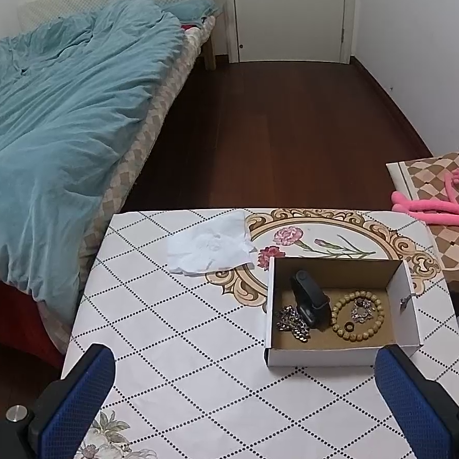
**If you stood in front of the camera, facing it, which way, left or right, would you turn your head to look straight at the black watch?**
Left.

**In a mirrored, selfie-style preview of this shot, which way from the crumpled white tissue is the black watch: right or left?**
Left.

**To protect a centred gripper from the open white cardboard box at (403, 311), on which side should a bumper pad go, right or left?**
Right.

